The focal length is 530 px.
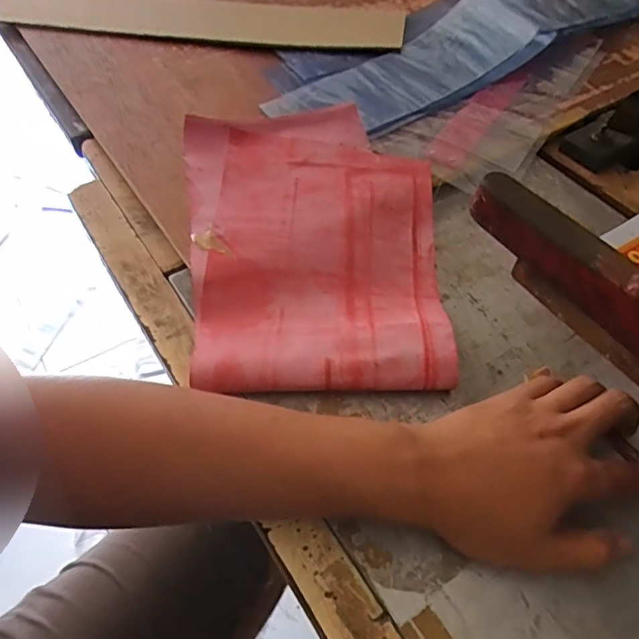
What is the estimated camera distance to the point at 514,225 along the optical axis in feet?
1.139

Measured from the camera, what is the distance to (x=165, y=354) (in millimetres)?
402

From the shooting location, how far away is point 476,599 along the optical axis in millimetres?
302

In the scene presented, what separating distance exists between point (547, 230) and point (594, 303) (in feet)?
0.172

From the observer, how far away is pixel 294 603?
107.8 centimetres

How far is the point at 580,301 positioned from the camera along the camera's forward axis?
13.00 inches

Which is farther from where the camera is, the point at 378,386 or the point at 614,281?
the point at 378,386

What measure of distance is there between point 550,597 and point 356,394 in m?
0.167

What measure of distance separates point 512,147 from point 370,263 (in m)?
0.225

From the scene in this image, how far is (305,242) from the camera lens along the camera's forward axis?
44.0cm

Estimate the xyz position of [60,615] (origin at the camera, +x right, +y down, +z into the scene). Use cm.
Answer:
(-23.0, 26.3, 46.8)

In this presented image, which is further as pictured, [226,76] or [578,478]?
[226,76]

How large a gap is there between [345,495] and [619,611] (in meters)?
0.169

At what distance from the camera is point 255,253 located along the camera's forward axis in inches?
16.85

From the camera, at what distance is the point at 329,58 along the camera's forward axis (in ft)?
2.056

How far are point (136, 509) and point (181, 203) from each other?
269 mm

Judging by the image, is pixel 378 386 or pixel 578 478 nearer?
pixel 578 478

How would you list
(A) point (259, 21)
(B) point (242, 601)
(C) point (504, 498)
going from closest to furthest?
(C) point (504, 498) → (B) point (242, 601) → (A) point (259, 21)

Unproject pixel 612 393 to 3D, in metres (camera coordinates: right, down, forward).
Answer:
(0.182, 0.046, 0.327)

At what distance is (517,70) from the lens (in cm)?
62.8

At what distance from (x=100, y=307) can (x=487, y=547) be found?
1.508m

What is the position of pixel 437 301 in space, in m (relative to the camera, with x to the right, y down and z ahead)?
(0.096, -0.014, 0.429)

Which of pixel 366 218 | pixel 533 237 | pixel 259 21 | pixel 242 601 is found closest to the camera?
pixel 533 237
